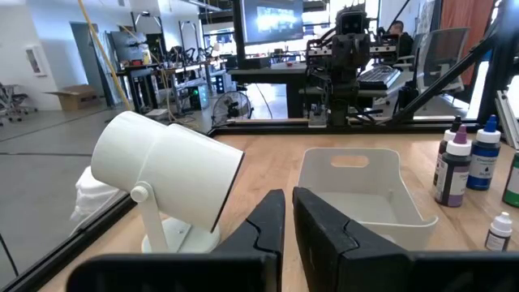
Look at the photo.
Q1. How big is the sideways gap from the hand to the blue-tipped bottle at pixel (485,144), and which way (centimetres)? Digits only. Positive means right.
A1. +33.0

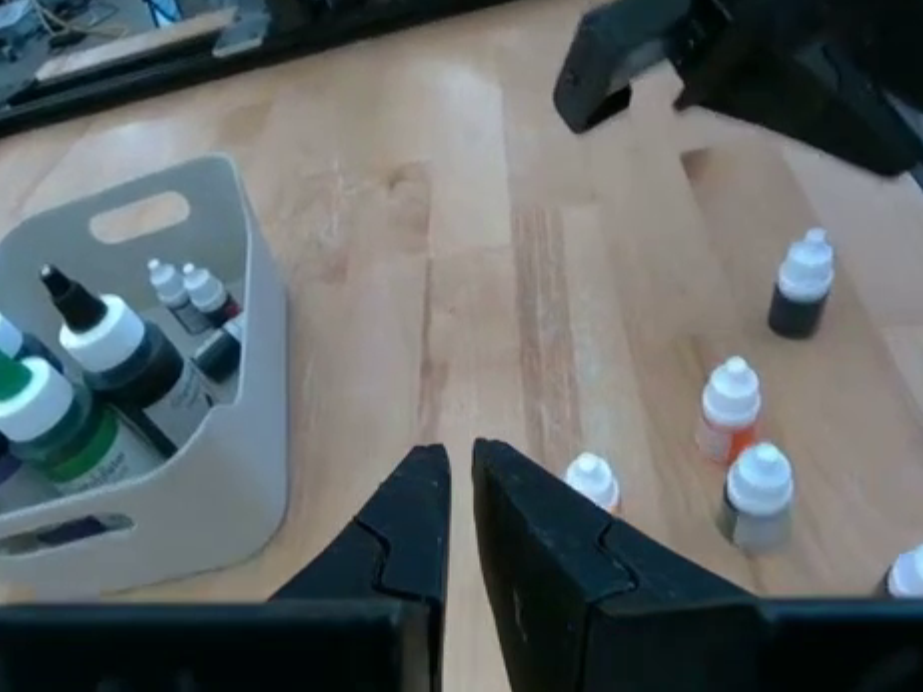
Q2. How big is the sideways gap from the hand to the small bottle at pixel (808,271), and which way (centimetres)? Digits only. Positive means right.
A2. +14.5

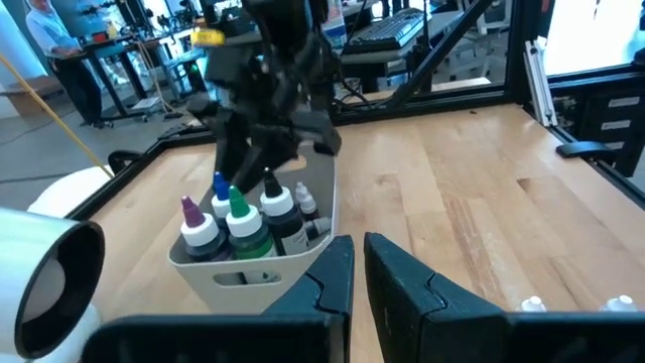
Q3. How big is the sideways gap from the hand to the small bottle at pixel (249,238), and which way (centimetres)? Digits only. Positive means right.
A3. -7.3

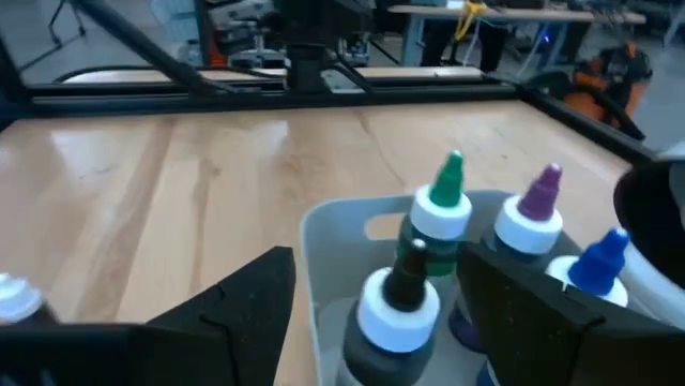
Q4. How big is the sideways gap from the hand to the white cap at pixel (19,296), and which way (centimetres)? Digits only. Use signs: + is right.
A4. -18.1

